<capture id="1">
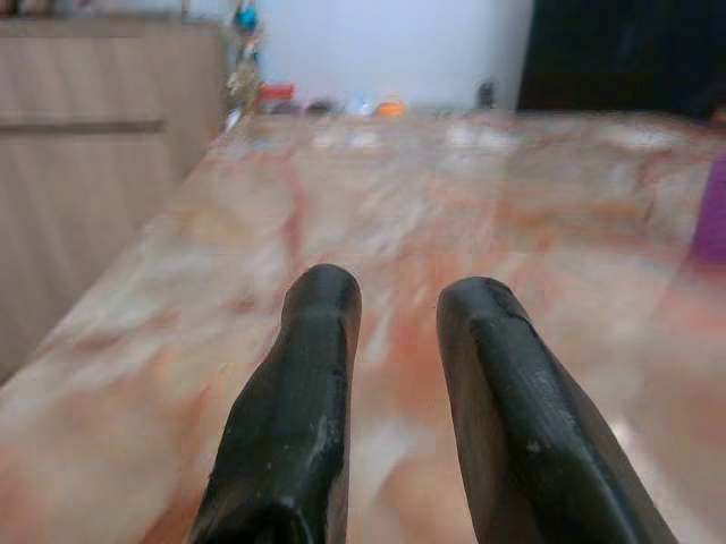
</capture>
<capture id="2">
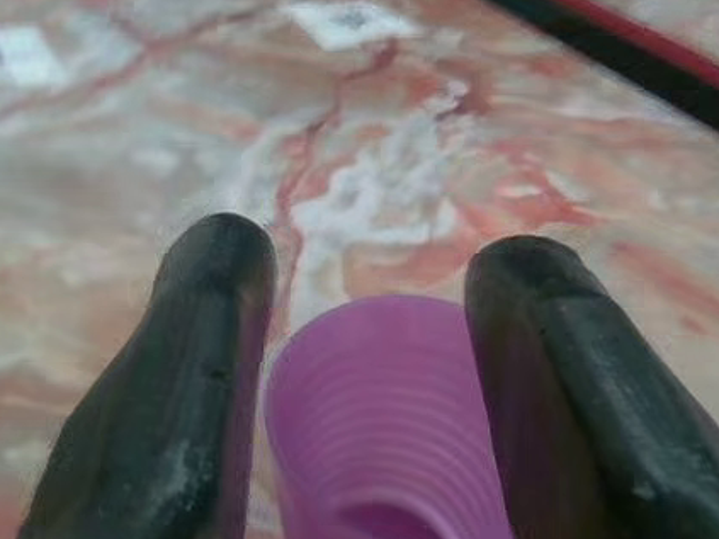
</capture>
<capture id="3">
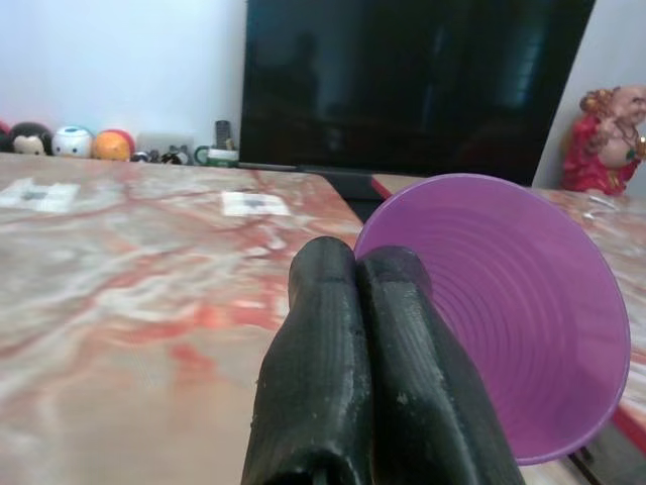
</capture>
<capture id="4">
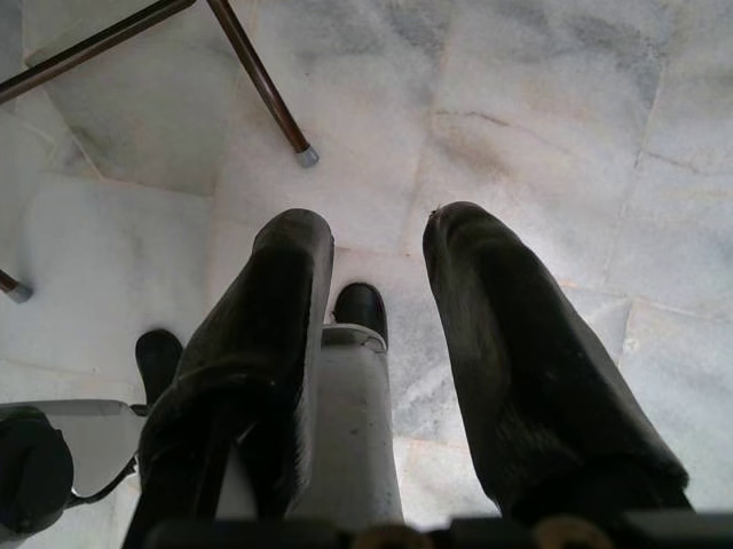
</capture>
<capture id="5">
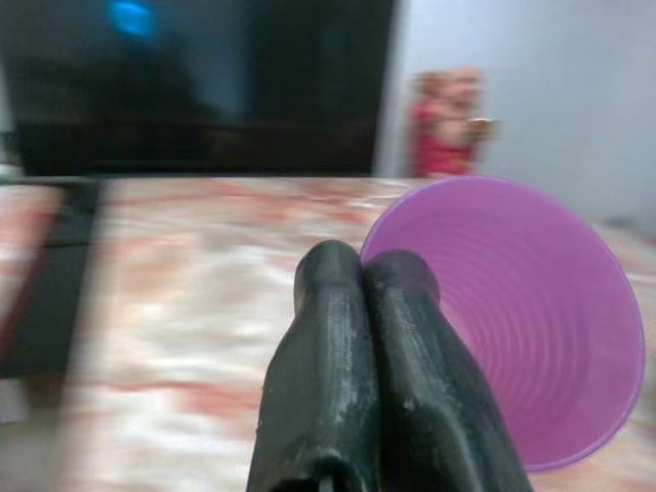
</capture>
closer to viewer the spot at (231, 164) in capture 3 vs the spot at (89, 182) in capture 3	the spot at (89, 182) in capture 3
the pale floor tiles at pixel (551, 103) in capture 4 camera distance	25 inches
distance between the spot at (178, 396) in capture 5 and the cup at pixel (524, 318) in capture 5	10 inches
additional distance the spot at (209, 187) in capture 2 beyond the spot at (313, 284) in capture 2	2 inches
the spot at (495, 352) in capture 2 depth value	4 inches
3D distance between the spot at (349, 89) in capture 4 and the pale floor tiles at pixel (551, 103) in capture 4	11 inches
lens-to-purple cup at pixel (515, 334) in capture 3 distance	5 inches
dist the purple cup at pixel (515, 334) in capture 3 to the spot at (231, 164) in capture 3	47 inches
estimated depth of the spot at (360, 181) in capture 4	25 inches
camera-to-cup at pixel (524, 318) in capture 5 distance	5 inches
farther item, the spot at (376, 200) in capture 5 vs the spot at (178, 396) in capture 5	the spot at (376, 200) in capture 5
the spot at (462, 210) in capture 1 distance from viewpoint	19 inches
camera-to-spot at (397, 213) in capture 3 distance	5 inches
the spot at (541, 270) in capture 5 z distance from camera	5 inches
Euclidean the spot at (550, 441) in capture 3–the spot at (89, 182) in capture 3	27 inches
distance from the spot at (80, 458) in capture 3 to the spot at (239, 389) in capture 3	4 inches
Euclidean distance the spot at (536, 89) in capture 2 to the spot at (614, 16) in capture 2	8 inches
